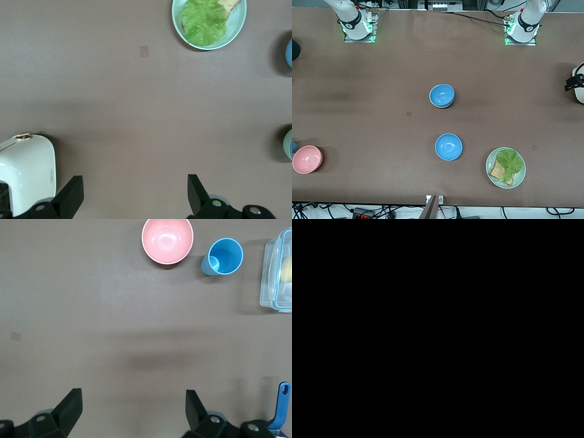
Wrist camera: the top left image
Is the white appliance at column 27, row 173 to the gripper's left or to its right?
Relative to my fingers, the white appliance at column 27, row 173 is on my left.

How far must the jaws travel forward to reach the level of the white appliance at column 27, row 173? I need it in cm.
Ignoring sideways offset, the white appliance at column 27, row 173 is ahead of the fingertips along the tool axis by 23.9 centimetres.

